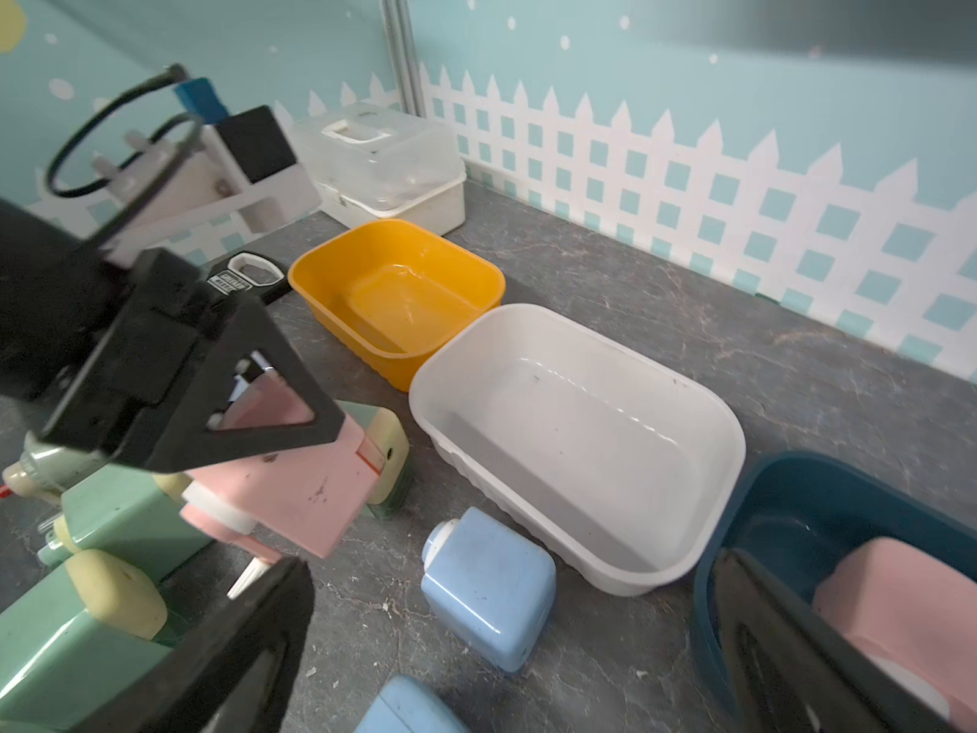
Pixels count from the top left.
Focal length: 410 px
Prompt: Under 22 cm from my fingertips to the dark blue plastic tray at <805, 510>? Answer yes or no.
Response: no

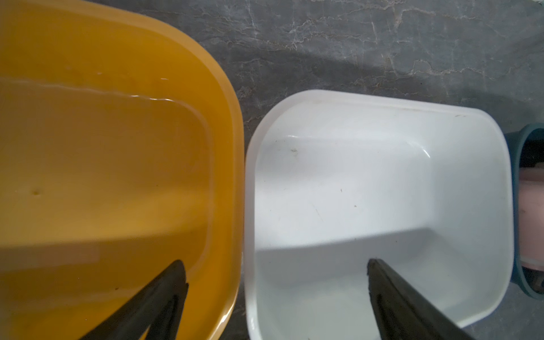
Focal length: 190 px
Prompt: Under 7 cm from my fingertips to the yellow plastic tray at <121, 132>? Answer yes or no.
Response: no

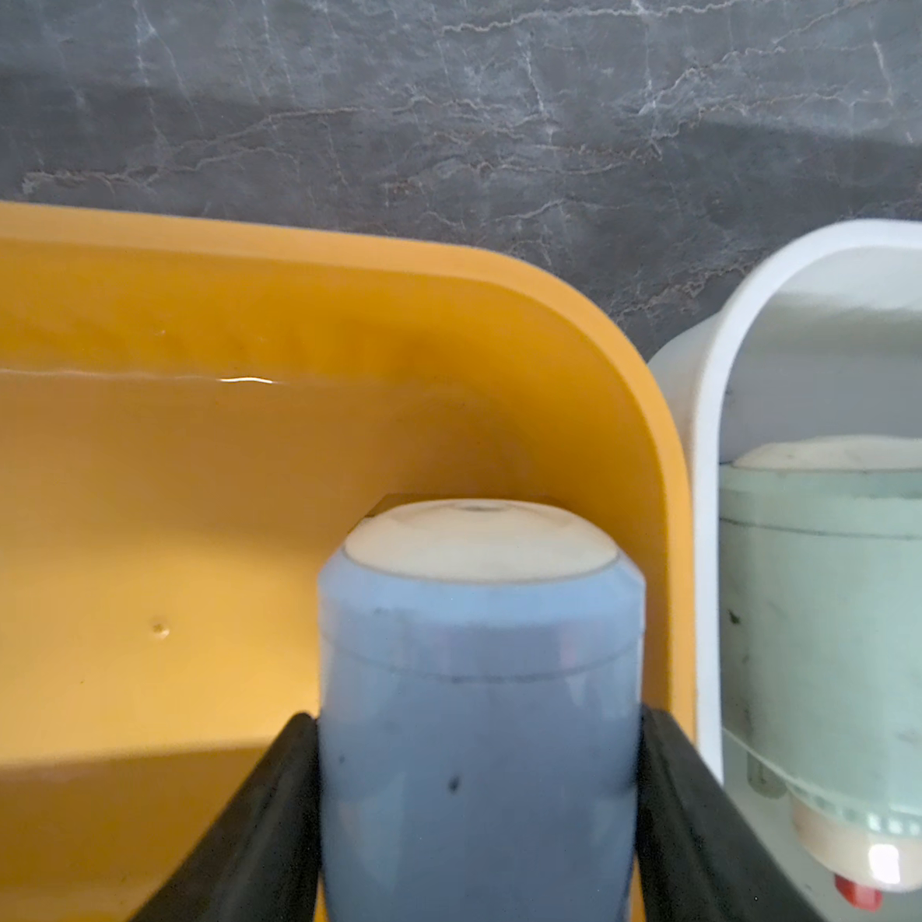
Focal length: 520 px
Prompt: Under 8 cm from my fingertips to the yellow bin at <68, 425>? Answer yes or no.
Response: no

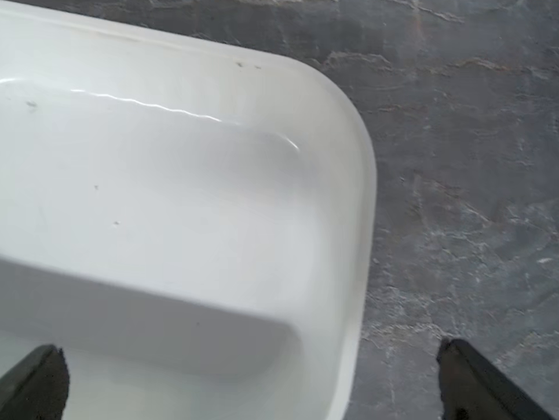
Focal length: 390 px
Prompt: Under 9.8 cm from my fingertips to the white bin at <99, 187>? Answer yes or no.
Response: no

